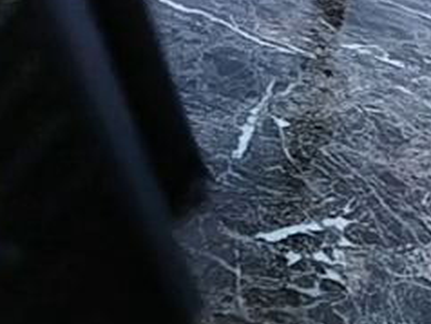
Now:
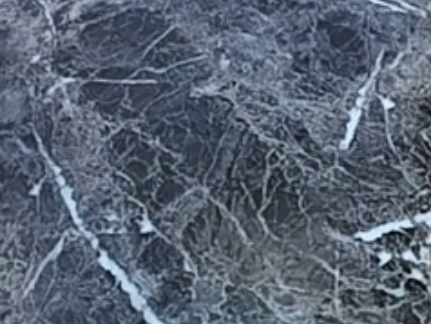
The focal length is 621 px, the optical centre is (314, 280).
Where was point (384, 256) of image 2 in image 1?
[292, 256]
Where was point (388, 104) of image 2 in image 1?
[282, 123]
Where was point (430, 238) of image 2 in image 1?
[342, 241]
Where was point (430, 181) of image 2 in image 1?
[335, 190]
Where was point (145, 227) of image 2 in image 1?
hidden
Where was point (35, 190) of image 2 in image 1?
out of view
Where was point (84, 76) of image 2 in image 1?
out of view
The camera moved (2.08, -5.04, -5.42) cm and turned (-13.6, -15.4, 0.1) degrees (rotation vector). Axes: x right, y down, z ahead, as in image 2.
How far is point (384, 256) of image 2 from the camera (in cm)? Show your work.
Match in image 1: (292, 256)
Lens distortion: small
Corrected for the turn = (292, 256) rotated by (13.6, 15.4, -0.1) degrees = (465, 100)
Disparity in y = 100 - 256 = -156 px
Pixels from centre = 100 - 280 = -180 px
Depth = (focal length * move down - pixels from centre * move ahead) / disparity = (621 * (-5.04) - (-180) * (-5.42)) / (-156) = (-3129.84 - 975.6) / (-156) = -4105.44 / (-156) = 26.3 cm
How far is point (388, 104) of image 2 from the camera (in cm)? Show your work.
Match in image 1: (282, 123)
Lens distortion: too large to triangulate
Estimated depth: about 31.7 cm
